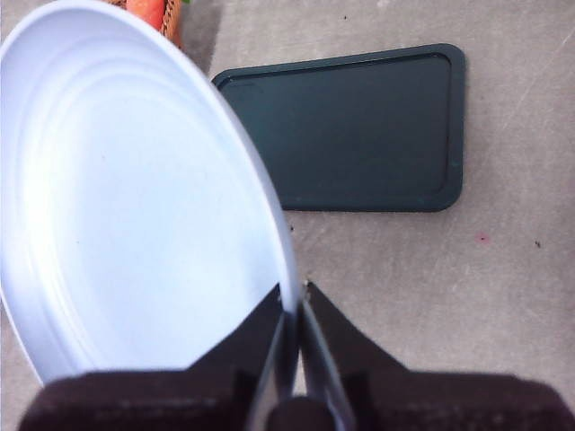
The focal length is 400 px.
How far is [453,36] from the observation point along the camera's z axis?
15.27 inches

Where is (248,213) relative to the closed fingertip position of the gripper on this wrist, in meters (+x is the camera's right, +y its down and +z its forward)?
(-0.017, -0.030, 0.020)

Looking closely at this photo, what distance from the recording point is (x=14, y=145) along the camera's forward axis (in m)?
0.196

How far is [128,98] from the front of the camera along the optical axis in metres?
0.163

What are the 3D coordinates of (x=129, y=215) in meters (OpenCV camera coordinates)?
(-0.074, 0.000, 0.184)

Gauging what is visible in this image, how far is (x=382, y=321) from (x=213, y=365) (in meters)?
0.261

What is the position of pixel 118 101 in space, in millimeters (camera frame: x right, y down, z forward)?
(-72, -46, 167)

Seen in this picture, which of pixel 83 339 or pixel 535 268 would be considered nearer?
pixel 83 339

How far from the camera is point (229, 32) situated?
494 millimetres

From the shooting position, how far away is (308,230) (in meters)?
0.370

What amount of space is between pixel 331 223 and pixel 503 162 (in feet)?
0.492

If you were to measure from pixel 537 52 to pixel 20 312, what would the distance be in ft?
1.399

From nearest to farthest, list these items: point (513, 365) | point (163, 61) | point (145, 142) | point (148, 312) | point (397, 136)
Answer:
point (163, 61) → point (145, 142) → point (148, 312) → point (513, 365) → point (397, 136)

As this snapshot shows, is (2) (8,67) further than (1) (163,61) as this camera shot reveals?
Yes

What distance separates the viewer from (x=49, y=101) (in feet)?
0.597

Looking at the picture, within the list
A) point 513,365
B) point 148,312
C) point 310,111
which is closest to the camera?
point 148,312

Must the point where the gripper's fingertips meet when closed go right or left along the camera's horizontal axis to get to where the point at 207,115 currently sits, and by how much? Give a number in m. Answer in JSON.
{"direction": "left", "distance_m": 0.031}

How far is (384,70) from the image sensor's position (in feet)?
1.304

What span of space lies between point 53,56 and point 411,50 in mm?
321

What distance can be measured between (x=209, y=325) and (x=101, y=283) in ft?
0.230

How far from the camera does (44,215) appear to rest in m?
0.208

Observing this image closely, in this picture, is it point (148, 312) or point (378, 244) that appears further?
point (378, 244)

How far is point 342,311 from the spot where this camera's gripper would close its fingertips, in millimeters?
221

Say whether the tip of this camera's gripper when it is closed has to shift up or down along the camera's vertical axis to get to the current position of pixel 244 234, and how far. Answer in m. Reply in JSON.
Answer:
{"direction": "up", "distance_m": 0.022}

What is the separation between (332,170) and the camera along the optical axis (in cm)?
37.9

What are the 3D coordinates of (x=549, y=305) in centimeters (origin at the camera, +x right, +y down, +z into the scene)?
(18.0, 6.5, 28.8)

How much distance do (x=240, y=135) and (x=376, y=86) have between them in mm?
316
